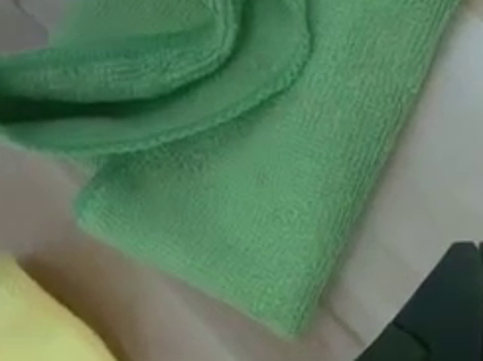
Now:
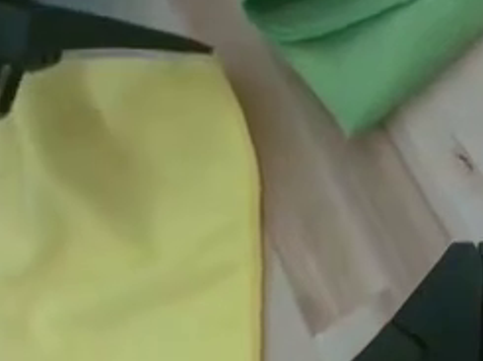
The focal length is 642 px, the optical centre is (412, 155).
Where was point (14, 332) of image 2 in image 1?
out of view
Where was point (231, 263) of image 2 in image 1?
out of view
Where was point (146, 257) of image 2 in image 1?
out of view
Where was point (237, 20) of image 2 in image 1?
[31, 164]
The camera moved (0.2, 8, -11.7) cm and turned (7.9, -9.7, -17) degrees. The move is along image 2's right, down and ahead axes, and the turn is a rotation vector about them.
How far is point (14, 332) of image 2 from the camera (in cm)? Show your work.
Same point in image 1: out of view, so can't triangulate
Estimated depth ≈ 34.0 cm
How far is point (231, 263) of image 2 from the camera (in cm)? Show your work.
Same point in image 1: out of view, so can't triangulate
Estimated depth ≈ 31.5 cm
